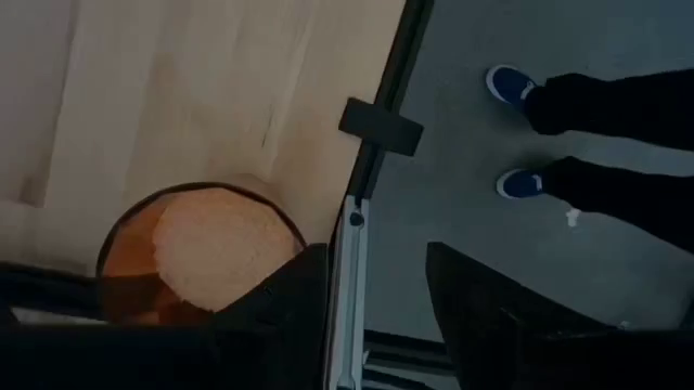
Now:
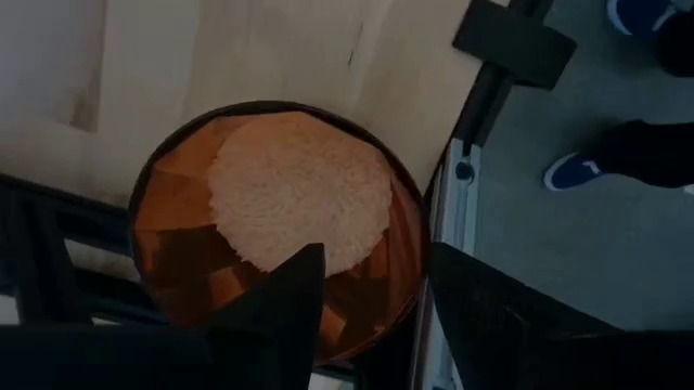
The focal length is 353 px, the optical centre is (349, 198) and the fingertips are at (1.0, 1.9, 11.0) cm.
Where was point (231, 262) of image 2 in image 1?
[171, 301]
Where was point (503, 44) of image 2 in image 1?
[373, 128]
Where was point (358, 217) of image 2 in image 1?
[270, 257]
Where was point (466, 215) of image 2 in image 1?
[359, 252]
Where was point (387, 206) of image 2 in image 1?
[291, 249]
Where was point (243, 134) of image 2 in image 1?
[179, 201]
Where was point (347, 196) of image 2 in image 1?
[259, 241]
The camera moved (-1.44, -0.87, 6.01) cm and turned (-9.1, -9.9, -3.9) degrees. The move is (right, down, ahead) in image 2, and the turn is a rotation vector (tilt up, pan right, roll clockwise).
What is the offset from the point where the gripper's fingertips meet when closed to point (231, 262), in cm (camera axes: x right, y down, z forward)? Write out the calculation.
In image 1: (171, 301)
Lens distortion: small
With the camera's turn undone = (171, 301) rotated by (9.1, 9.9, 3.9) degrees = (242, 228)
Disparity in y = 228 - 262 = -34 px
Pixels from centre = 228 - 198 = 30 px
Depth = (focal length · move down - pixels from centre · move ahead) / disparity = (353 · (-0.87) - 30 · 6.01) / (-34) = (-307.11 - 180.3) / (-34) = -487.41 / (-34) = 14.3 cm
Right of the camera = (x - centre x) · depth / focal length = (231 - 349) · 14.3 / 353 = -4.8 cm
Down from the camera = (y - centre y) · depth / focal length = (262 - 198) · 14.3 / 353 = 2.6 cm
Offset = (right, down, depth) - fingertips = (-4.8, 2.6, 14.3) - (1.0, 1.9, 11.0) = (-5.8, 0.7, 3.3) cm
Between the fingers? no
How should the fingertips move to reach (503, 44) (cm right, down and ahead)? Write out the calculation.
In image 1: (373, 128)
Lens distortion: small
With the camera's turn undone = (373, 128) rotated by (9.1, 9.9, 3.9) degrees = (445, 68)
Disparity in x = 445 - 503 = -58 px
Pixels from centre = 445 - 349 = 96 px
Depth = (focal length · move right - pixels from centre · move ahead) / disparity = (353 · (-1.44) - 96 · 6.01) / (-58) = (-508.32 - 576.96) / (-58) = -1085.28 / (-58) = 18.7 cm
Right of the camera = (x - centre x) · depth / focal length = (503 - 349) · 18.7 / 353 = 8.2 cm
Down from the camera = (y - centre y) · depth / focal length = (44 - 198) · 18.7 / 353 = -8.2 cm
Offset = (right, down, depth) - fingertips = (8.2, -8.2, 18.7) - (1.0, 1.9, 11.0) = (7.2, -10.1, 7.7) cm
Between the fingers? no
